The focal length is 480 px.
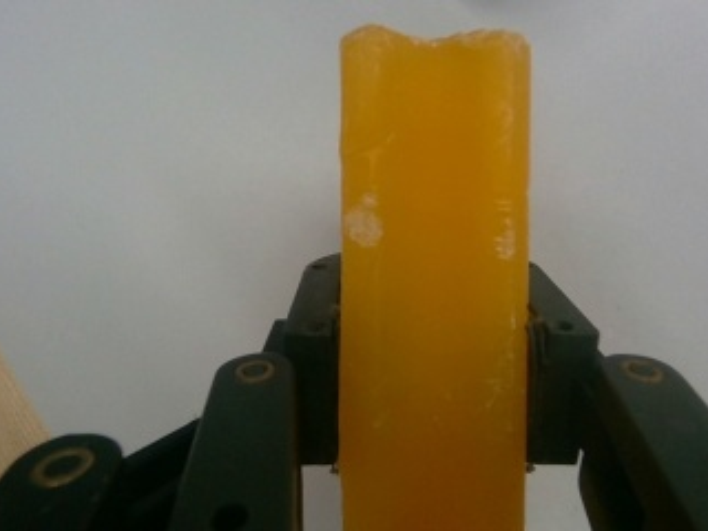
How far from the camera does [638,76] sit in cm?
20.2

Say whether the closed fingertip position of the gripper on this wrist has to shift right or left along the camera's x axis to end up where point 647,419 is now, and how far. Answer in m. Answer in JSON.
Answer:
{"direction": "right", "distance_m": 0.022}

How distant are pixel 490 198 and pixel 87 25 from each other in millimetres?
218

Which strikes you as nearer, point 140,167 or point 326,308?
point 326,308

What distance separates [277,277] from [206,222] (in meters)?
0.036

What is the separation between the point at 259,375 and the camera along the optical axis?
7.4cm

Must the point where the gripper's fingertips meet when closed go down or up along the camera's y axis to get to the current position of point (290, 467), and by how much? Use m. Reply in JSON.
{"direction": "down", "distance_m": 0.016}

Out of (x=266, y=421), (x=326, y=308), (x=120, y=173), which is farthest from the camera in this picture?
(x=120, y=173)

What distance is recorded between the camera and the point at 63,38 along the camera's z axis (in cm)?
21.4

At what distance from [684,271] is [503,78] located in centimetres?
15.1

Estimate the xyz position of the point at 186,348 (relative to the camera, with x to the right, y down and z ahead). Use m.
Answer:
(-0.061, 0.030, 0.179)

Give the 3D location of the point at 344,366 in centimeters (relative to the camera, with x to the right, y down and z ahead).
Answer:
(-0.2, 1.7, 8.1)

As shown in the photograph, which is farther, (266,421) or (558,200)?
(558,200)

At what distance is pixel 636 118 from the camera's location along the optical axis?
0.197 metres

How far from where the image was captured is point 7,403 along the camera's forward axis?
0.576 ft

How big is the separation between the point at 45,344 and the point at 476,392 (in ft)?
0.551

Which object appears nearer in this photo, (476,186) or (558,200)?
(476,186)

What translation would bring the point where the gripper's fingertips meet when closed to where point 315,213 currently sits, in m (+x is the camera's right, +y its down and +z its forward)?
(-0.029, -0.027, 0.079)

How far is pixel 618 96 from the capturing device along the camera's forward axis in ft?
0.656

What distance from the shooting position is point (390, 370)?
79 millimetres

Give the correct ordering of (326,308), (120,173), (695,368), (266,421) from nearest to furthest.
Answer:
(266,421) → (326,308) → (695,368) → (120,173)

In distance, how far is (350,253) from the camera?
0.265 feet

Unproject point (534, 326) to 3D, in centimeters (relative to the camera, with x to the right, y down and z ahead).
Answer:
(3.0, 1.0, 7.8)

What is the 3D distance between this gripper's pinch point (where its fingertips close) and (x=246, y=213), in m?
0.101

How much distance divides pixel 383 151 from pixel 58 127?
0.182m

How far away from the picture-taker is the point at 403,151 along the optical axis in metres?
0.078

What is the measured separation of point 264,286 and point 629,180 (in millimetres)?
152
